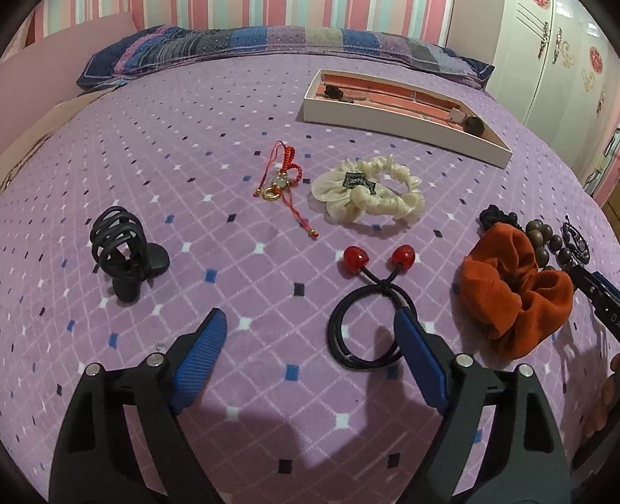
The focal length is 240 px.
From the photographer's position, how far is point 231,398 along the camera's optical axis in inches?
3.90

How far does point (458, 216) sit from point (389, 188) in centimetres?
7.3

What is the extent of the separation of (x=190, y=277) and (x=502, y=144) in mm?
463

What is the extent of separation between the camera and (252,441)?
0.087 metres

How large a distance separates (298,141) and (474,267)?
8.57 inches

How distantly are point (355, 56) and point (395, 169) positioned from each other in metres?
0.983

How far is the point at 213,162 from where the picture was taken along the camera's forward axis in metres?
0.220

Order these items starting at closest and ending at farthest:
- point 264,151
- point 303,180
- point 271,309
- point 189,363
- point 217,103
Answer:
1. point 189,363
2. point 271,309
3. point 303,180
4. point 264,151
5. point 217,103

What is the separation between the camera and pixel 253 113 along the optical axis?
0.996ft

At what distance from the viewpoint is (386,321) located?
0.130m

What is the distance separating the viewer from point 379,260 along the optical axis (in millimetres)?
156

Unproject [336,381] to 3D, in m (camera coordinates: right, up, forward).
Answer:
(0.013, -0.065, 0.110)

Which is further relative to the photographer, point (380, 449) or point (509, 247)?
point (509, 247)

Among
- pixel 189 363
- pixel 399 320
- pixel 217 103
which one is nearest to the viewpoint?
pixel 189 363

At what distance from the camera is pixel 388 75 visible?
23.80 inches

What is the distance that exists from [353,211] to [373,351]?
98mm

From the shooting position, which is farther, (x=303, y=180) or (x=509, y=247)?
(x=303, y=180)

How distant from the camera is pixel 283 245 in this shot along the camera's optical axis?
15.8cm

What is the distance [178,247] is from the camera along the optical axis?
0.494 ft

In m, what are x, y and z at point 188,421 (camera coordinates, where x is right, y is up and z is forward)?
(-0.060, -0.084, 0.088)

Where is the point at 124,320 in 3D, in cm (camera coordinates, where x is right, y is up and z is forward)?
(-11.3, -4.3, 11.3)

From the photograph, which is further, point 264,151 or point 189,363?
point 264,151

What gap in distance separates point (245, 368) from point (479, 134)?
1.572ft
